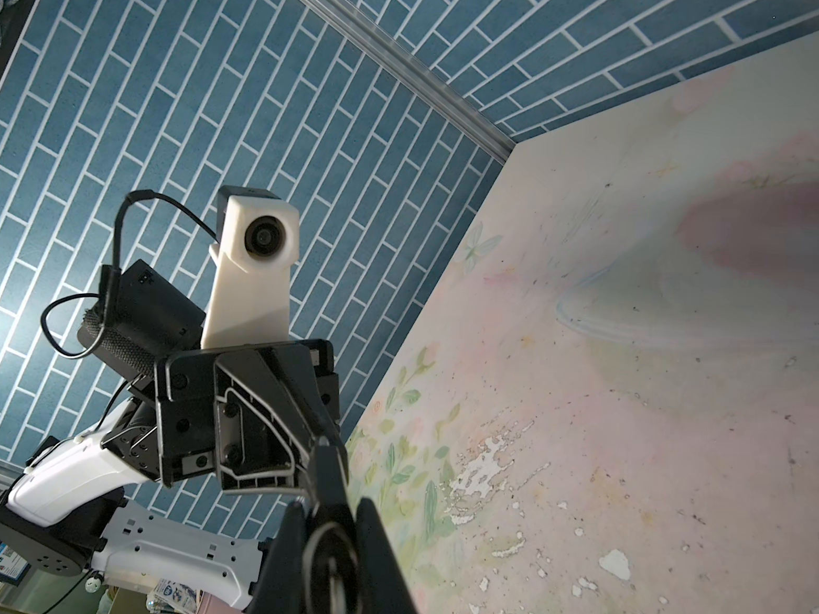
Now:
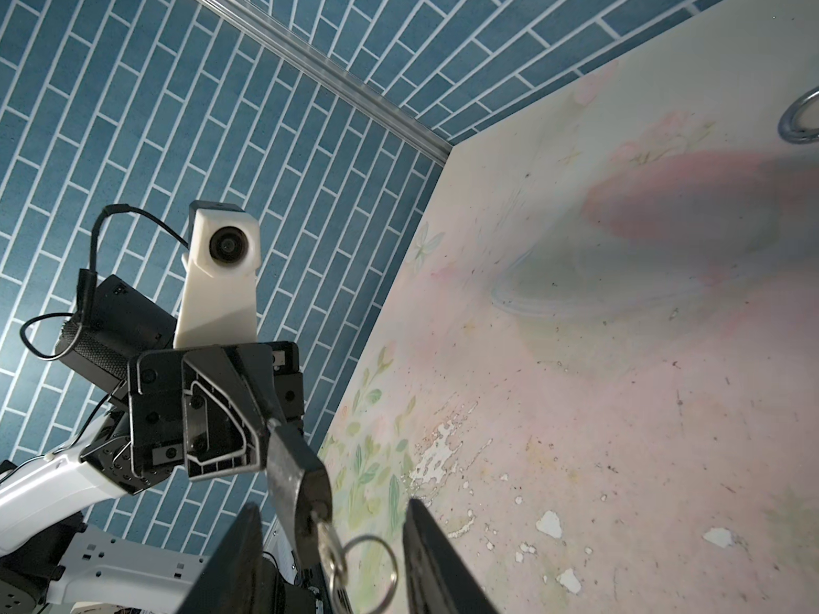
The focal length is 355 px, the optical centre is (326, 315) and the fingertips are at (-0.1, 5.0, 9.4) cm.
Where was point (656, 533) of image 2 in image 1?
[751, 597]
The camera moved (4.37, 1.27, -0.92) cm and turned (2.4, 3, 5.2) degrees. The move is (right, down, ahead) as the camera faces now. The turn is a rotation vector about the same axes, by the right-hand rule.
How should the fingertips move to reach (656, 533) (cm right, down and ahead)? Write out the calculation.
In image 1: (751, 597)
Lens distortion: small
Corrected for the turn = (751, 597) rotated by (-2.4, -3, -5.2) degrees = (744, 565)
Parallax in x = 744 − 656 = 88 px
Pixels from centre = 744 − 326 = 418 px
Depth = (focal length × move right − pixels from centre × move ahead) / parallax = (355 × 4.37 − 418 × (-0.92)) / 88 = (1551.35 − (-384.56)) / 88 = 1935.91 / 88 = 22.0 cm
Right of the camera ≈ 20.5 cm
Down from the camera ≈ 12.6 cm
Offset = (right, down, depth) − fingertips = (20.5, 12.6, 22.0) − (-0.1, 5.0, 9.4) = (20.6, 7.6, 12.6) cm
If I closed now, would that point be between the fingertips? no
